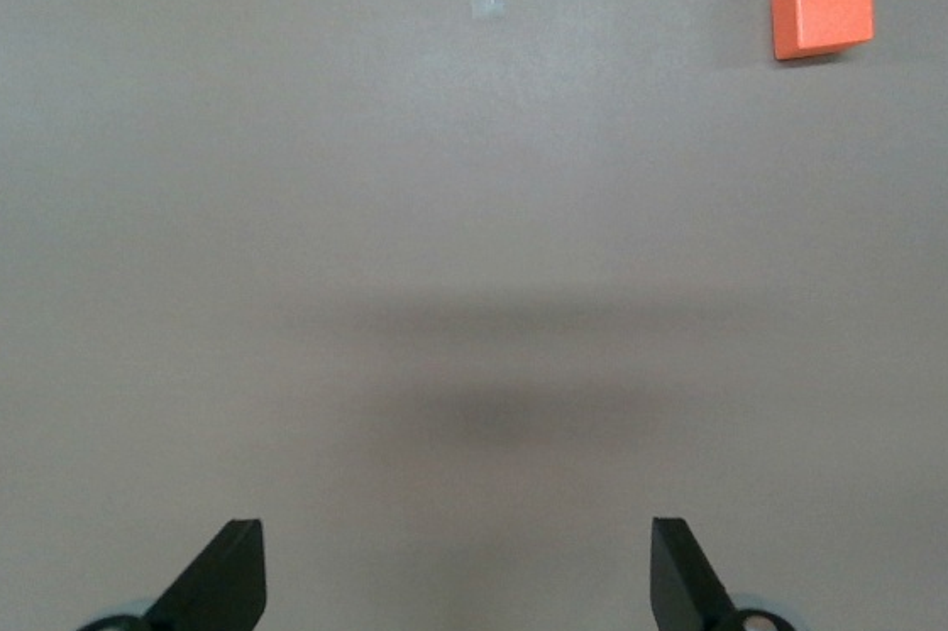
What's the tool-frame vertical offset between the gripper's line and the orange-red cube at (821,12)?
To bring the jaws onto the orange-red cube at (821,12) vertically in the wrist view, the gripper should travel 22.2 cm up.

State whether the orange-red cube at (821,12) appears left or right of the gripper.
Aligning the TCP with the orange-red cube at (821,12) requires a shift to the right.

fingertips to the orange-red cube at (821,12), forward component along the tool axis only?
The along-axis distance from the fingertips to the orange-red cube at (821,12) works out to 30.2 cm.

